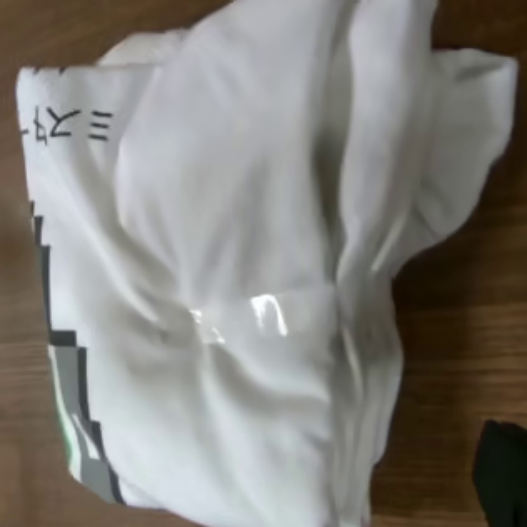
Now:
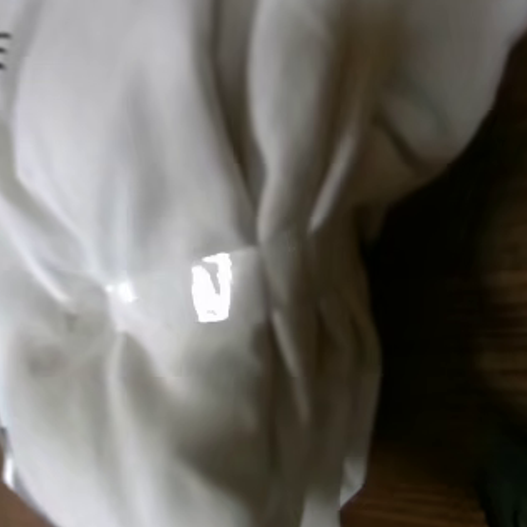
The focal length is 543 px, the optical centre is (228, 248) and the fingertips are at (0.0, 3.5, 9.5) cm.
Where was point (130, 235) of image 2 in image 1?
[234, 273]
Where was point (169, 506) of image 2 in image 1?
[264, 468]
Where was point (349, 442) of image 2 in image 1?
[380, 423]
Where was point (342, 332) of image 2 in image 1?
[381, 344]
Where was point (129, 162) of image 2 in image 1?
[241, 222]
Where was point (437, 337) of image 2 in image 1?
[434, 350]
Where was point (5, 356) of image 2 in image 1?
[103, 363]
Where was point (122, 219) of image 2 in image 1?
[228, 261]
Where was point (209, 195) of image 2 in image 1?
[306, 249]
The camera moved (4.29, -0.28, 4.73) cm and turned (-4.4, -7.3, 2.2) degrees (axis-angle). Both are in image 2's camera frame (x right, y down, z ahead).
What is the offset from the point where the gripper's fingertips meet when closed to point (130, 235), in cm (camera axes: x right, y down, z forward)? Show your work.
In image 1: (234, 273)
Lens distortion: small
Without the rotation = (234, 273) rotated by (4.4, 7.3, -2.2) degrees = (304, 230)
Disparity in x = 304 - 130 = 174 px
Pixels from centre = 304 - 228 = 76 px
Depth = (focal length × move right - pixels from centre × move ahead) / disparity = (543 × 4.29 - 76 × 4.73) / 174 = (2329.47 - 359.48) / 174 = 1969.99 / 174 = 11.3 cm
Right of the camera = (x - centre x) × depth / focal length = (130 - 228) × 11.3 / 543 = -2.0 cm
Down from the camera = (y - centre y) × depth / focal length = (235 - 248) × 11.3 / 543 = -0.3 cm
Offset = (right, down, depth) - fingertips = (-2.0, -0.3, 11.3) - (0.0, 3.5, 9.5) = (-2.0, -3.8, 1.8) cm
If I closed now, would that point be between the fingertips? no
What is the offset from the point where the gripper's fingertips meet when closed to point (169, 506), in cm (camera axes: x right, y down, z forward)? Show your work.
In image 1: (264, 468)
Lens distortion: small
Without the rotation = (264, 468) rotated by (4.4, 7.3, -2.2) degrees = (340, 421)
Disparity in x = 340 - 169 = 171 px
Pixels from centre = 340 - 228 = 112 px
Depth = (focal length × move right - pixels from centre × move ahead) / disparity = (543 × 4.29 - 112 × 4.73) / 171 = (2329.47 - 529.76) / 171 = 1799.71 / 171 = 10.5 cm
Right of the camera = (x - centre x) × depth / focal length = (169 - 228) × 10.5 / 543 = -1.1 cm
Down from the camera = (y - centre y) × depth / focal length = (506 - 248) × 10.5 / 543 = 5.0 cm
Offset = (right, down, depth) - fingertips = (-1.1, 5.0, 10.5) - (0.0, 3.5, 9.5) = (-1.1, 1.5, 1.0) cm
If I closed now, would that point be between the fingertips? no
